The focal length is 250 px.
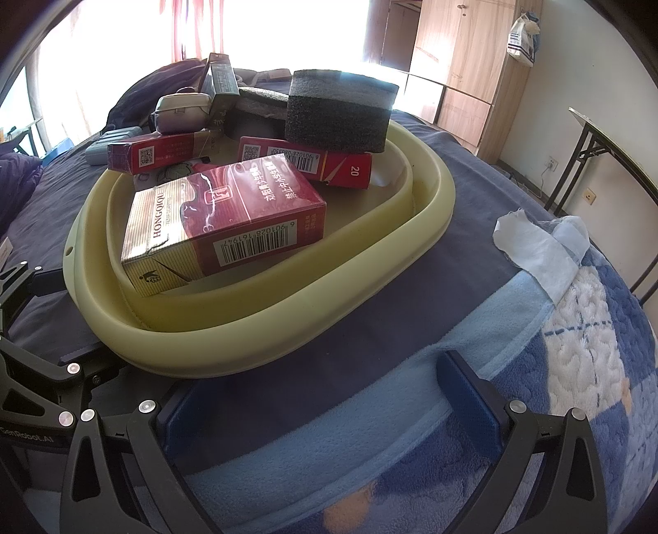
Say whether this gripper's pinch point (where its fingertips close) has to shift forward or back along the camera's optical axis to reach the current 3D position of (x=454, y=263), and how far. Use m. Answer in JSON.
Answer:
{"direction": "forward", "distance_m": 0.043}

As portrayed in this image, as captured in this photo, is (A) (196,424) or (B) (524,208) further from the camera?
(B) (524,208)

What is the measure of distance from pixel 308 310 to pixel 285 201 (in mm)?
59

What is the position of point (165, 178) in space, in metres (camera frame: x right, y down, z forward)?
(-0.148, -0.091, 0.178)

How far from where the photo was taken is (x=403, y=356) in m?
0.129

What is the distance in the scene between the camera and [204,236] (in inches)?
4.16

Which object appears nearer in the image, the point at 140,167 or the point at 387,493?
the point at 387,493

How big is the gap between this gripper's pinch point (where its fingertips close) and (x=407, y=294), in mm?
59

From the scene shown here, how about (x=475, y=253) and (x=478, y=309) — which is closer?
(x=478, y=309)

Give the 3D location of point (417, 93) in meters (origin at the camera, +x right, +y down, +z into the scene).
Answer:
(0.608, -1.349, 1.392)

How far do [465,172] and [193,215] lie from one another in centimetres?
28.6

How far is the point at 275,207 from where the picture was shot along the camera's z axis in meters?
0.119

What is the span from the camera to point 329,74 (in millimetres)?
125

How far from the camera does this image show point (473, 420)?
76 mm

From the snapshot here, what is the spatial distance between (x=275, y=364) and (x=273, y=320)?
0.046 metres

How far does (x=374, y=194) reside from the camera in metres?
0.187

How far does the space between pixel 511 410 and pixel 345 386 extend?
0.260ft

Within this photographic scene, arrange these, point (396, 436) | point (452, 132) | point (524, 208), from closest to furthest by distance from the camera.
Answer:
point (396, 436)
point (524, 208)
point (452, 132)

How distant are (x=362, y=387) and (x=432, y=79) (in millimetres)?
1925

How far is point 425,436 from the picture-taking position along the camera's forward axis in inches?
4.04

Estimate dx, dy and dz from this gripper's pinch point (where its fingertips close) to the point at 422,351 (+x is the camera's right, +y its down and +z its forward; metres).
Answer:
(0.048, 0.002, 0.001)

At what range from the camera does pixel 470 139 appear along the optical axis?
4.196 feet

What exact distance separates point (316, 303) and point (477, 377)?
74mm

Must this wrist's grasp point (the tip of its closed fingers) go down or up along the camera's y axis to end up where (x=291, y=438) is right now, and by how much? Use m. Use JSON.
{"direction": "down", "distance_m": 0.038}

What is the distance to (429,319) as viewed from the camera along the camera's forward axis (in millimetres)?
144

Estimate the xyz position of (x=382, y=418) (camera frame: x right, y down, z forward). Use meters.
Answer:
(0.024, 0.067, 0.109)

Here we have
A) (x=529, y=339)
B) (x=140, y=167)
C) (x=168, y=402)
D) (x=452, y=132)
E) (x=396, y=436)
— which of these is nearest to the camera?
(x=168, y=402)
